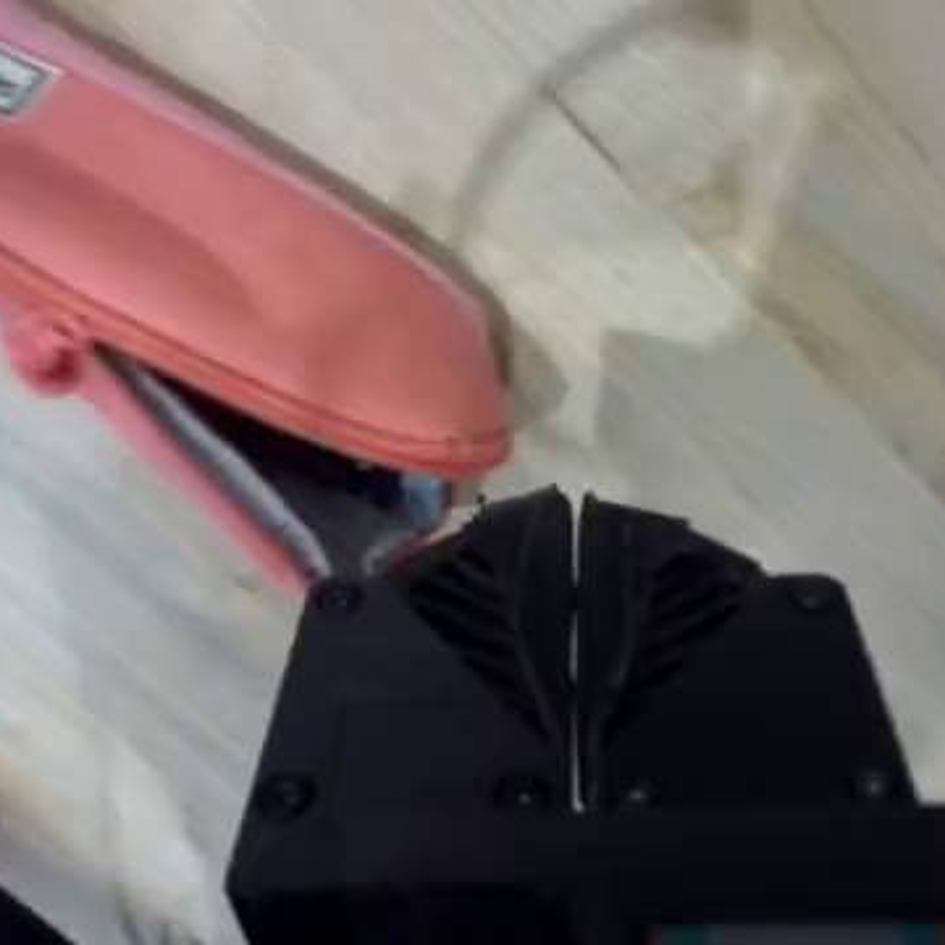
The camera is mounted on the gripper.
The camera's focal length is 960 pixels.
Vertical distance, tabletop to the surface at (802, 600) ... 0.176 m
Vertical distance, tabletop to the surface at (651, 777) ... 0.205 m
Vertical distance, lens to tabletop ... 0.291 m
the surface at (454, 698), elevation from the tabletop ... 0.198 m
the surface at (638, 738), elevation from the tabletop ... 0.199 m
